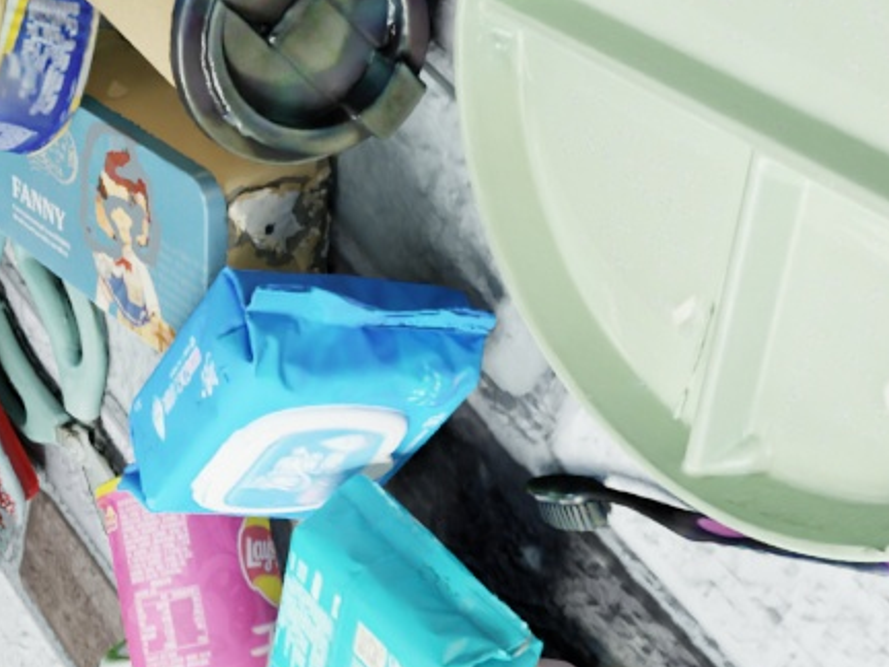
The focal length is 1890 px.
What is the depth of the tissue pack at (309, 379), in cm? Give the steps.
Edges: (136, 394), (472, 394)
True size ≈ 12.0 cm
Apparent size = 472 - 136 = 336 px
Distance = focal length × true size / apparent size = 1890 × 12.0 / 336 = 67.5 cm
